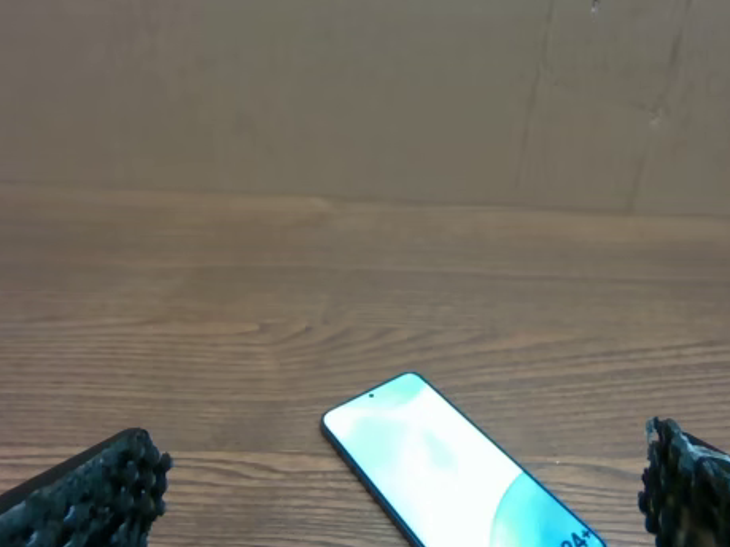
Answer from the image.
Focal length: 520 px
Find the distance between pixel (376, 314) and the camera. 42.0 centimeters.
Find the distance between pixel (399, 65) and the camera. 54.8 centimeters.
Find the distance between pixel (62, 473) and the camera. 7.8 centimeters.
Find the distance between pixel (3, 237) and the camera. 51.6 centimeters.
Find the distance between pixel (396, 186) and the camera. 61.5 centimeters.
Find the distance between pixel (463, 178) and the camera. 60.5 centimeters.
